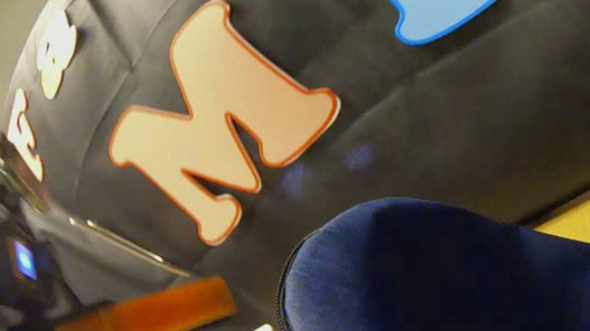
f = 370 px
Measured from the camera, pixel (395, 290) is 5.0 in away.
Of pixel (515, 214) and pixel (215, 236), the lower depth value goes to pixel (515, 214).
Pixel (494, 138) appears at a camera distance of 15.6 in.
